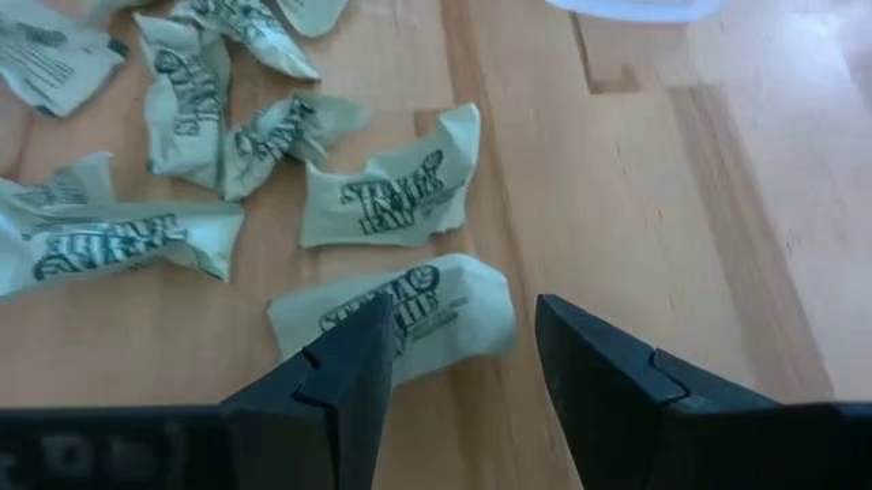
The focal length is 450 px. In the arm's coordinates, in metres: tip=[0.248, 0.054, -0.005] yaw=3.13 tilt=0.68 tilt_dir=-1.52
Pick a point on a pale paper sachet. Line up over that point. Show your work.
Pale paper sachet: pixel (391, 204)
Spot straight below the gripper: (477, 318)
Gap right in the picture ≈ -0.022 m
Gap up in the picture ≈ 0.032 m
Picture right, in the arm's axes = (cos(yaw), sin(yaw)) = (cos(3.13), sin(3.13)) = (-1.000, 0.012)
Picture up, in the arm's axes = (-sin(yaw), cos(yaw)) = (-0.012, -1.000)
Move = gap right × picture right + gap up × picture up = -0.022 × (-1.000, 0.012) + 0.032 × (-0.012, -1.000) = (0.022, -0.032) m
Target = tip + move = (0.248, 0.054) + (0.022, -0.032) = (0.270, 0.022) m
Length of the move = √(0.022² + (-0.032)²) = 0.039 m
Lined up already (within 0.02 m)? 0.039 ≥ 0.02, so no
